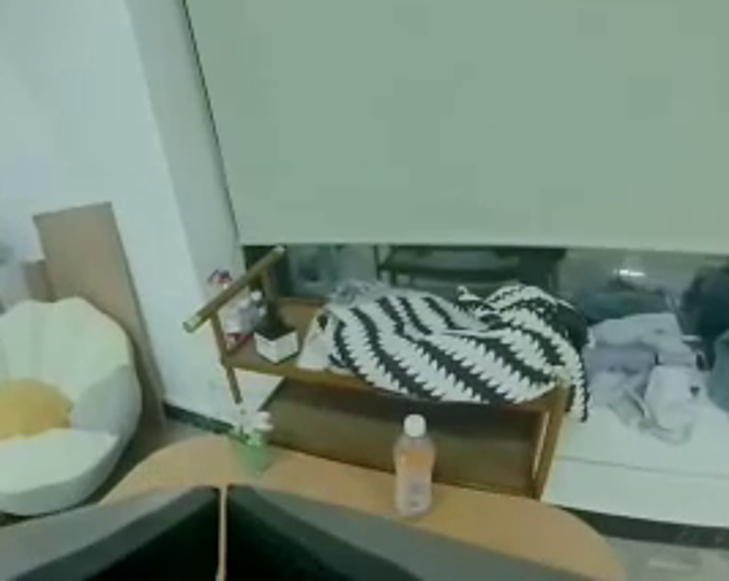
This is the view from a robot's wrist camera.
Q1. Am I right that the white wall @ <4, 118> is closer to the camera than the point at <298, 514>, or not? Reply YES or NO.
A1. NO

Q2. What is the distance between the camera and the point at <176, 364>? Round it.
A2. About 146 centimetres from the camera.

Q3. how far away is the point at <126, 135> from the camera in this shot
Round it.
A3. That's 108 centimetres.

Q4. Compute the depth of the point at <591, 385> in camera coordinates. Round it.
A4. Somewhere near 106 centimetres.

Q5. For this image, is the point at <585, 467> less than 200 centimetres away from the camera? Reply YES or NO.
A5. YES

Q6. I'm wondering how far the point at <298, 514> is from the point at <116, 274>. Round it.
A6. Roughly 157 centimetres in a straight line.

